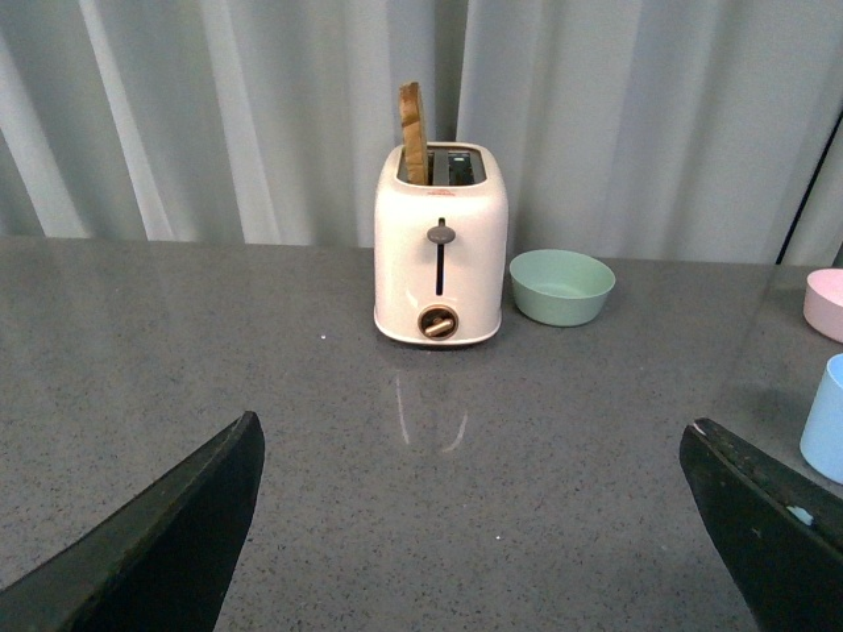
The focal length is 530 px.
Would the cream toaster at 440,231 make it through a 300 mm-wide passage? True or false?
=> True
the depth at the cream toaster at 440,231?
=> Along the camera's viewing axis, the cream toaster at 440,231 is 452 mm out.
